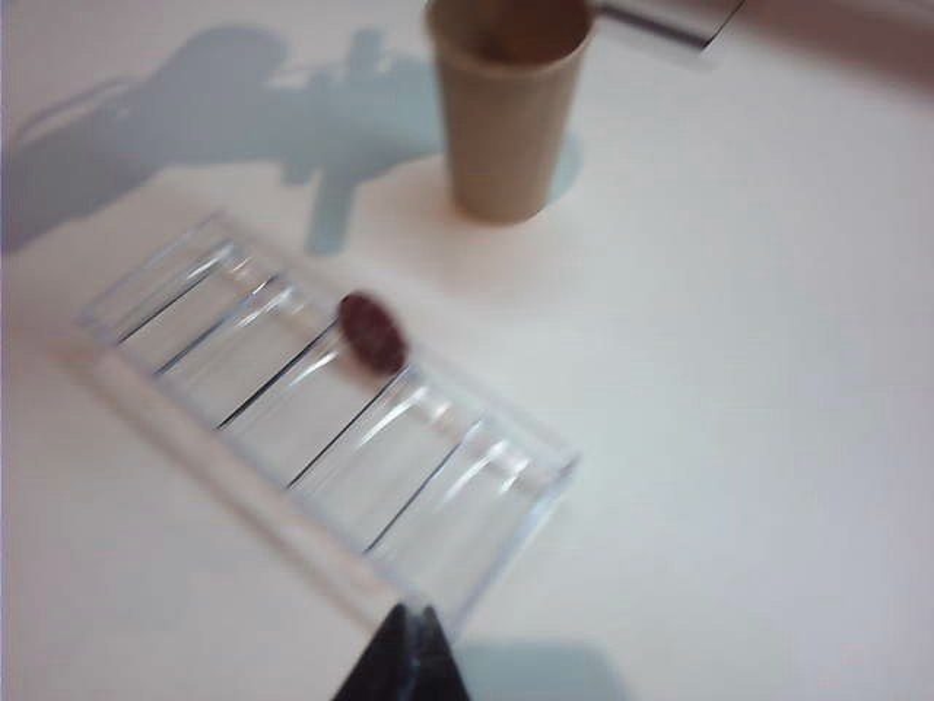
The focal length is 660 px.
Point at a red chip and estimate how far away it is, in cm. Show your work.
Pixel: (374, 336)
Endpoints: (349, 295), (395, 372)
Span in the image = sqrt((395 - 349)^2 + (372 - 295)^2) = 90 px
Real span: about 3.6 cm
Distance = focal length * real span / span in the image = 660 * 3.6 / 90 = 26.4 cm
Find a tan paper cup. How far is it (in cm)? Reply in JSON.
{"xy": [507, 54], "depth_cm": 32.6}
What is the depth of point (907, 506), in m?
0.254
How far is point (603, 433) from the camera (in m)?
0.271
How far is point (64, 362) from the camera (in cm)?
29.4
